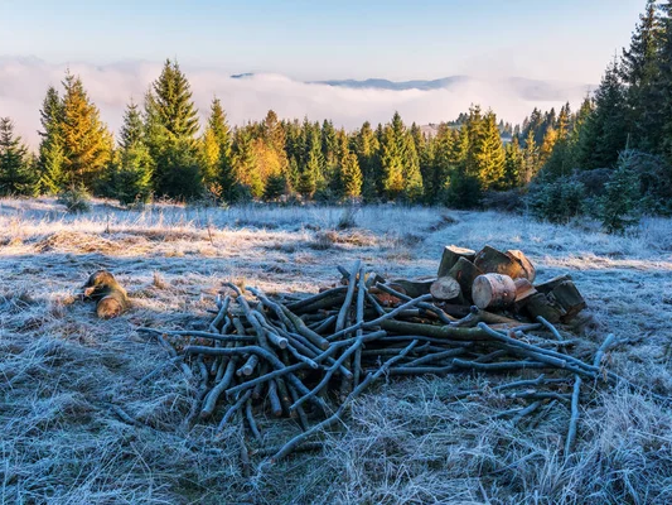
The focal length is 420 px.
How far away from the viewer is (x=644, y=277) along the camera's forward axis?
7281 millimetres

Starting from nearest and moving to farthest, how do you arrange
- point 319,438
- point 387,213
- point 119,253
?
point 319,438, point 119,253, point 387,213

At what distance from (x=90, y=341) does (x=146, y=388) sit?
0.95 m

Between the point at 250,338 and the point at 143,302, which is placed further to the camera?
the point at 143,302

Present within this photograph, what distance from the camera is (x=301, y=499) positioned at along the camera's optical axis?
2211 mm

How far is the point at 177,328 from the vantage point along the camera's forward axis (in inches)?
165

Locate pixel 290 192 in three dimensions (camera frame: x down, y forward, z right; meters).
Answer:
(-5.27, 37.12, -3.98)

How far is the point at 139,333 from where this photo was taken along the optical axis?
4.06 metres

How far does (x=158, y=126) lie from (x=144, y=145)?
79.6 inches

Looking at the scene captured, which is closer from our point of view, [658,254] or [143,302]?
[143,302]

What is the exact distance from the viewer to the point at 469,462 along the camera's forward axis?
2.34 metres

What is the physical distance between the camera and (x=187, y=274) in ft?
21.6

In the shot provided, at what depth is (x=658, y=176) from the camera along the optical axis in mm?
20741

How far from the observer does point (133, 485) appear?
2179 millimetres

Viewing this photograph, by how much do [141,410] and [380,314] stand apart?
217cm

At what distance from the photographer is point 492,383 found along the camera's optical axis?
3.26m

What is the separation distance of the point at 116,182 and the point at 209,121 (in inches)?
676

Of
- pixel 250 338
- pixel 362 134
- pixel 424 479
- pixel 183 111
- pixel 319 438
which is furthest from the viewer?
pixel 362 134

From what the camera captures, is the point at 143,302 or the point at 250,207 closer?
the point at 143,302

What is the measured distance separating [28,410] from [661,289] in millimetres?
7605

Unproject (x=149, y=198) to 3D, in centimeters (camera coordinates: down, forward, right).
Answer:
(-268, 2103, -931)

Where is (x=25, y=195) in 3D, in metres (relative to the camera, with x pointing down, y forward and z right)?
(-2.88, 21.03, -15.53)

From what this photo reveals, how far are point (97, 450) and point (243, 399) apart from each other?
929mm
